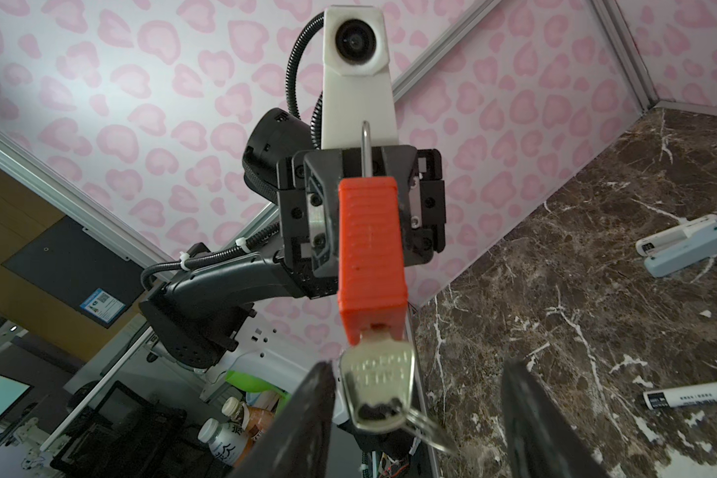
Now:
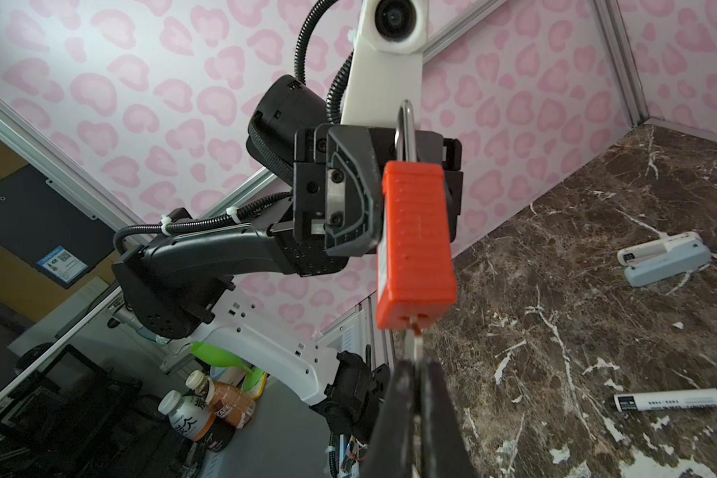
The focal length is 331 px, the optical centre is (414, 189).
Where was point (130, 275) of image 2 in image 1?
[155, 311]
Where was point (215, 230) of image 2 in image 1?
[228, 261]
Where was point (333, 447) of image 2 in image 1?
[366, 465]
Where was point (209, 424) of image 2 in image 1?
[247, 449]
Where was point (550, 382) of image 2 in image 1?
[577, 384]
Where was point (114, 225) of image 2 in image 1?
[145, 264]
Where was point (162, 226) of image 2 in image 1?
[182, 262]
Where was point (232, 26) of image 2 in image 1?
[237, 65]
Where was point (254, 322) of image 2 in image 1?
[277, 346]
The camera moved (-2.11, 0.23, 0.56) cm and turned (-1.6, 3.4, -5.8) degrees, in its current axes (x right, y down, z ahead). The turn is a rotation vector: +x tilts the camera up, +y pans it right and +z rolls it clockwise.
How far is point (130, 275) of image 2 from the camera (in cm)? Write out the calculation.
In image 1: (155, 311)
Lens distortion: small, but non-square pixels can throw off triangulation
Depth ≈ 35.1 cm
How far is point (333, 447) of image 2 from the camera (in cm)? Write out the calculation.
In image 1: (366, 465)
Lens distortion: small, but non-square pixels can throw off triangulation
Depth ≈ 57.1 cm
